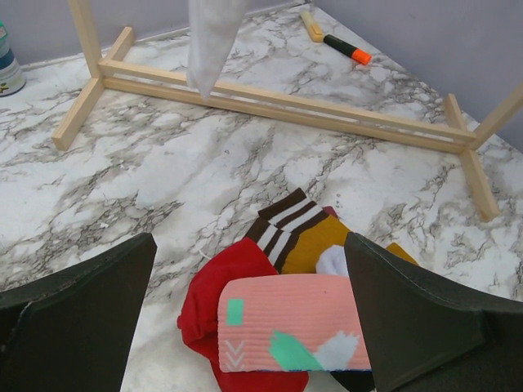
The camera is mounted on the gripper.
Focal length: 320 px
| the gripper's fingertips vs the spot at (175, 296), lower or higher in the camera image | higher |
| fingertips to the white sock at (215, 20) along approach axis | 8.1 in |
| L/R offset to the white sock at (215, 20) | left: 1.3 in |
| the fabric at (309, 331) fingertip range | 5.3 in |
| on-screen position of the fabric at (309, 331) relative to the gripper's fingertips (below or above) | below |
